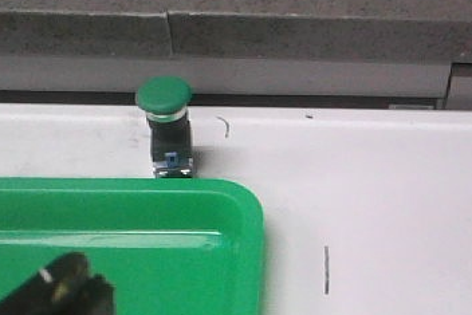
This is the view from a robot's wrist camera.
the green tray at pixel [177, 243] lateral offset from jaws (centimeters)	left by 9.2
remaining TCP advance to the green tray at pixel [177, 243] (centimeters)	29.2
lateral correction for the green button at pixel [162, 95] (centimeters)	left by 10.4
end effector approach distance the green button at pixel [162, 95] (centimeters)	33.2
